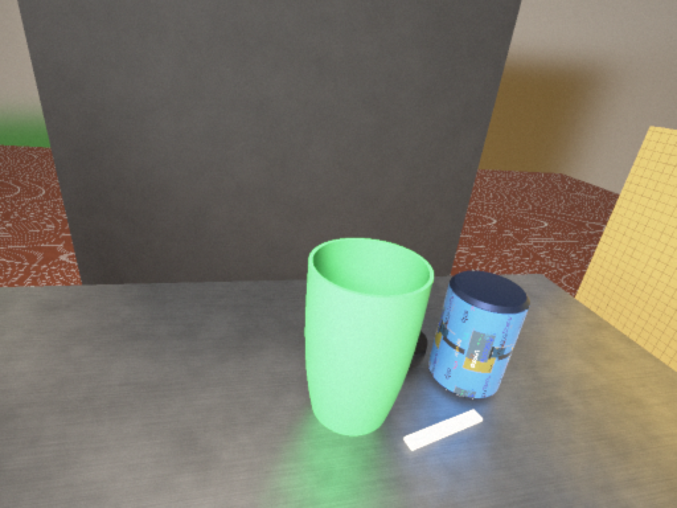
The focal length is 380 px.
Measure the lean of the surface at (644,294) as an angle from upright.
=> approx. 0°
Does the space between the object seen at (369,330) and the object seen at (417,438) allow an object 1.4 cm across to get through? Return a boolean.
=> true
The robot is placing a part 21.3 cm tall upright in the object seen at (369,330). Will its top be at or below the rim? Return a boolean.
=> false
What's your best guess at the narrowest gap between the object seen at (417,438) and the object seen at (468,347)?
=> approx. 1.3 cm
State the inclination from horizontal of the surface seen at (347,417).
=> approx. 81°
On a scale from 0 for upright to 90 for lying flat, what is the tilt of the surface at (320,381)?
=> approx. 6°
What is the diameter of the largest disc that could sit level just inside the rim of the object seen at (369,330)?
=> approx. 9.1 cm
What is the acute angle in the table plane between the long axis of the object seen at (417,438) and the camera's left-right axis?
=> approx. 26°
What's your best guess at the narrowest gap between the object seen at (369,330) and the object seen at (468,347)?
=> approx. 4.8 cm
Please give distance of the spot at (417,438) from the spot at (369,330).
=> approx. 13.3 cm
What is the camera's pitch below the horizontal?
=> approx. 26°
